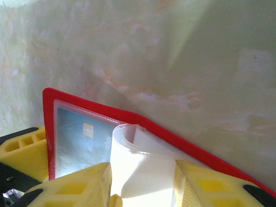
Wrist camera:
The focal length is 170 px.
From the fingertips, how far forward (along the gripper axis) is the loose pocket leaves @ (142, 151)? 1.1 centimetres
